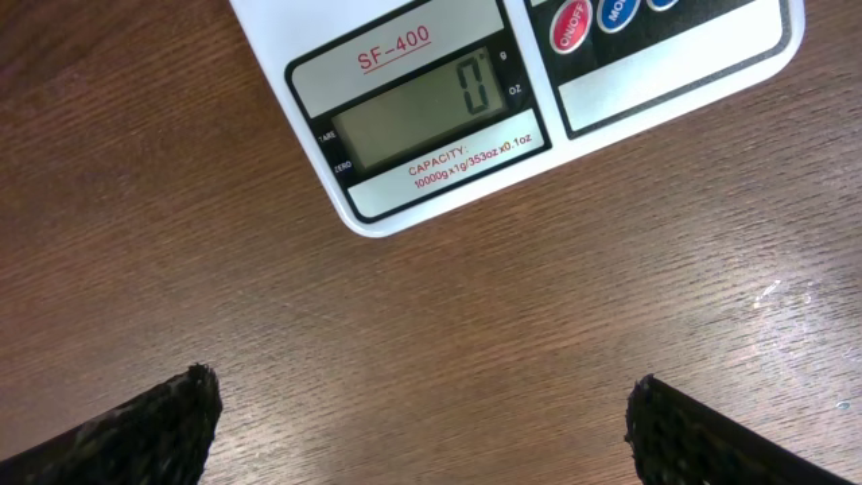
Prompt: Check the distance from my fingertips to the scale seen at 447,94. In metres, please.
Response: 0.089 metres

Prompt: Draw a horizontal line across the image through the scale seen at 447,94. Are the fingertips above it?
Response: no

